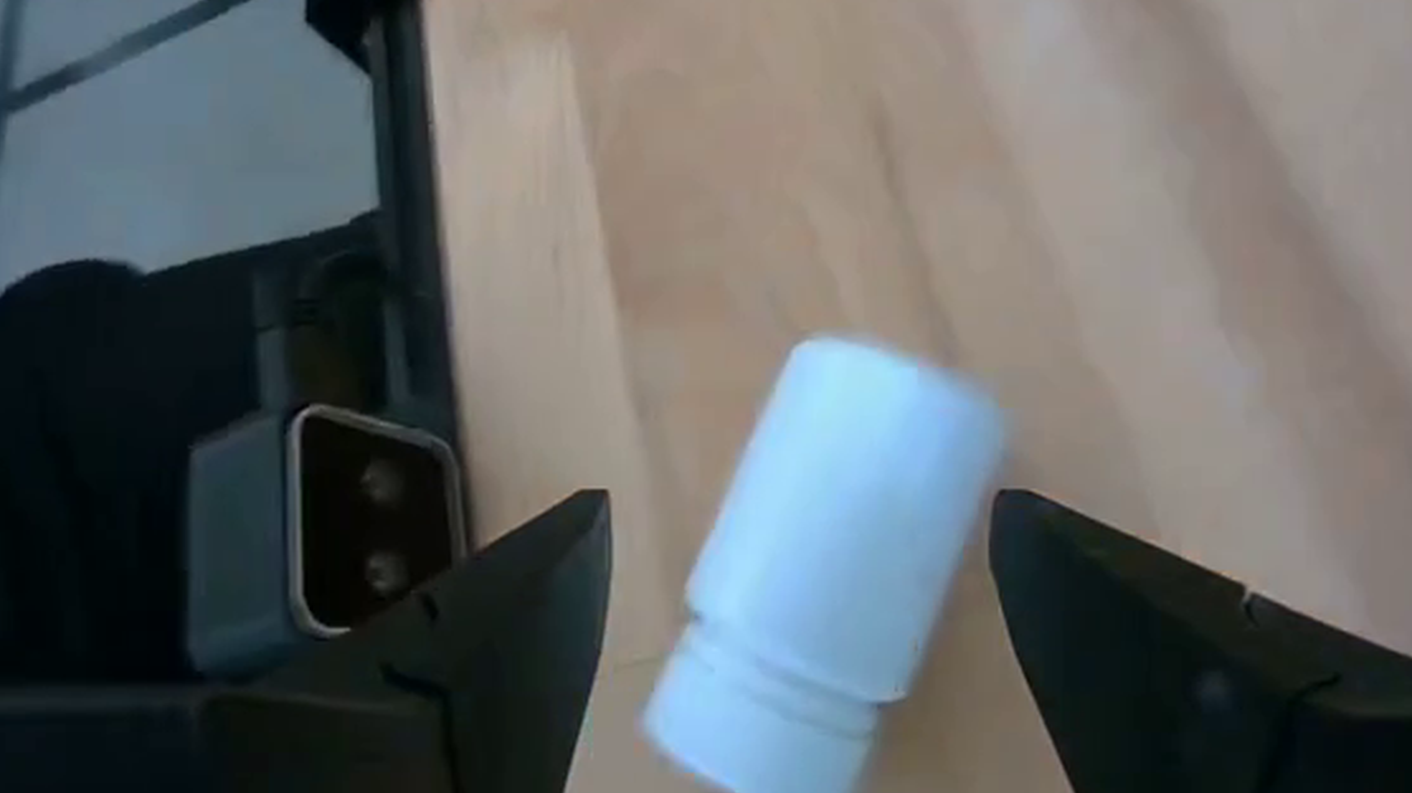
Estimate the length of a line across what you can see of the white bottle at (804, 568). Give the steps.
Actual size ~ 3.6 cm
Endpoints: (712, 529), (933, 624)
Size in the image = sqrt((933 - 712)**2 + (624 - 529)**2) = 241 px
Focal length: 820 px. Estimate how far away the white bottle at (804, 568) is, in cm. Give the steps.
Depth = focal length * actual size / size in the image = 820 * 3.6 / 241 = 12.2 cm
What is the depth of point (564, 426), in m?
0.18
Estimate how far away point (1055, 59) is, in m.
0.17
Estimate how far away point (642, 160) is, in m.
0.19
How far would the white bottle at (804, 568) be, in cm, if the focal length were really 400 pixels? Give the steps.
Depth = focal length * actual size / size in the image = 400 * 3.6 / 241 = 6.0 cm
